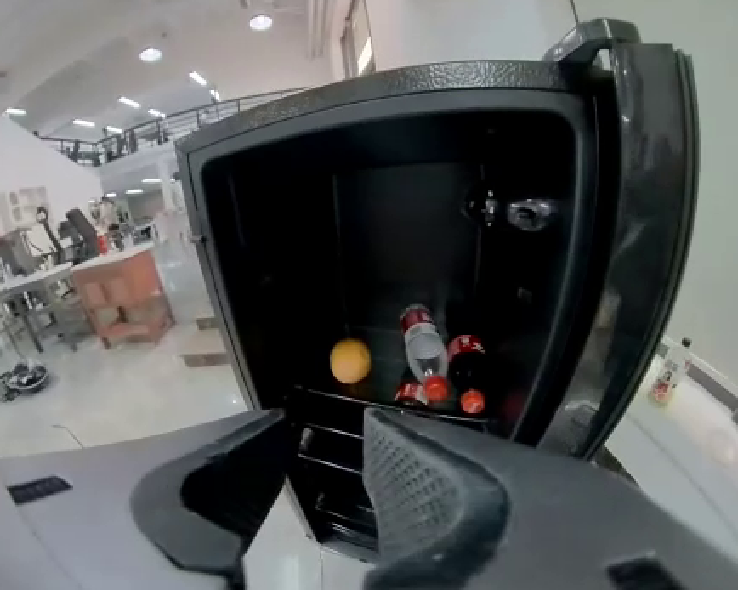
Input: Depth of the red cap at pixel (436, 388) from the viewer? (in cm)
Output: About 35.4 centimetres from the camera.
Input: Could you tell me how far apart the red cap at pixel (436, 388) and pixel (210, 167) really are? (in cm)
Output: Roughly 39.6 centimetres in a straight line.
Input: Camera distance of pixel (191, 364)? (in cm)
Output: It's about 162.9 centimetres away.
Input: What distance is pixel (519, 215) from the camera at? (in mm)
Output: Roughly 208 millimetres.
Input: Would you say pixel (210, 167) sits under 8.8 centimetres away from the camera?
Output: Nope.
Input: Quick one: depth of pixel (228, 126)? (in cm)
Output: About 19.2 centimetres.
